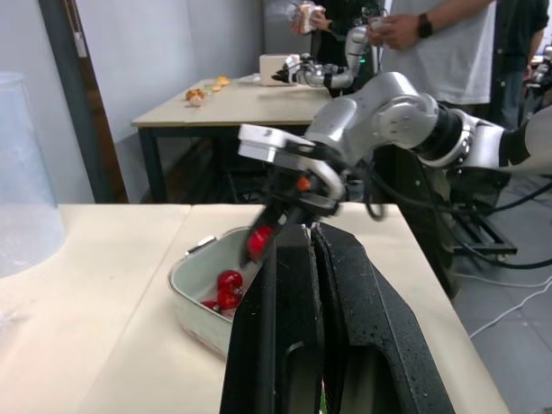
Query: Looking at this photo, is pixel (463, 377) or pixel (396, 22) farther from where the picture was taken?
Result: pixel (396, 22)
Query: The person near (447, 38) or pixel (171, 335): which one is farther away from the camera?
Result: the person near (447, 38)
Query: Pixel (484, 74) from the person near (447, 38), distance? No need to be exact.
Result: 14cm
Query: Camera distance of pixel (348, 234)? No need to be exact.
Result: 9cm
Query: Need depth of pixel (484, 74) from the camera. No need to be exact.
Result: 96cm
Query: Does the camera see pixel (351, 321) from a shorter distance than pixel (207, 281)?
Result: yes
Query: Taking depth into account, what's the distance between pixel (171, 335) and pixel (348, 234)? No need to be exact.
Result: 36cm
